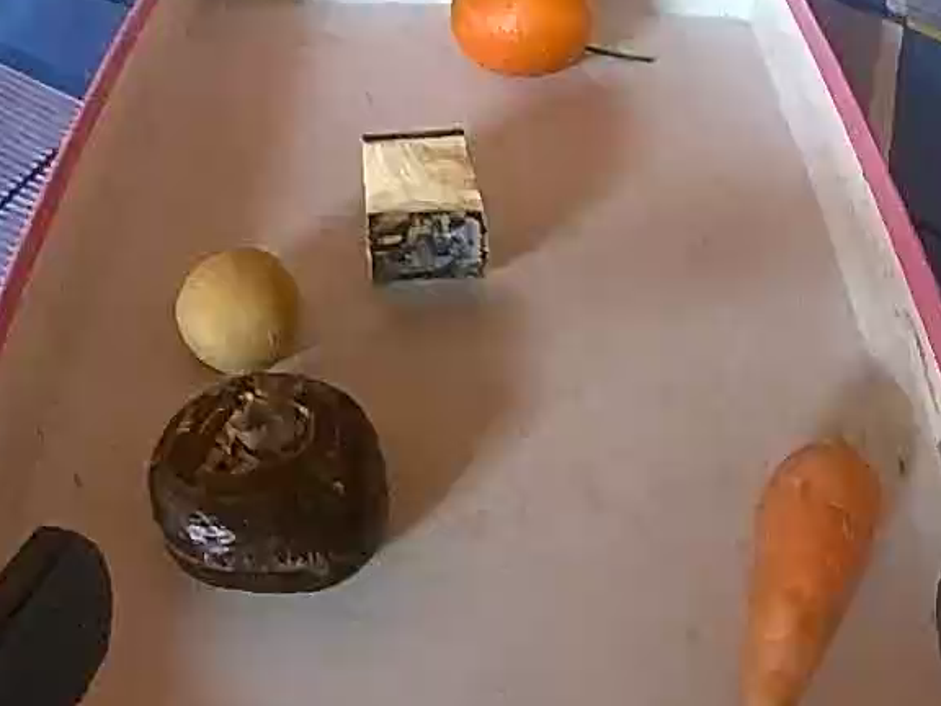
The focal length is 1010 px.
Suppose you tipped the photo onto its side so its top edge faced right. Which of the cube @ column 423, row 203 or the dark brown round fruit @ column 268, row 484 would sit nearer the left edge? the dark brown round fruit
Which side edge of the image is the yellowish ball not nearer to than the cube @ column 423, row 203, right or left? right
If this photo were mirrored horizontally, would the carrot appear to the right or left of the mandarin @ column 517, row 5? left
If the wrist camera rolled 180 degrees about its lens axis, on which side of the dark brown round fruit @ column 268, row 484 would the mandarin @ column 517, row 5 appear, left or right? left
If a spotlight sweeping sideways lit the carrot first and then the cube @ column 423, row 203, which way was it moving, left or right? left
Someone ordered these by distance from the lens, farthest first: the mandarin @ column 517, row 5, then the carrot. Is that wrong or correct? correct
